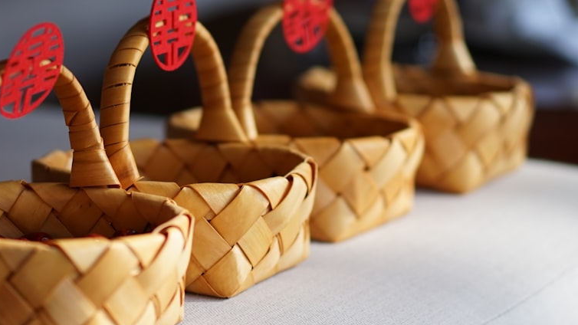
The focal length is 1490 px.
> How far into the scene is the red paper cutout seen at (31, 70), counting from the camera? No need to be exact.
about 59 cm
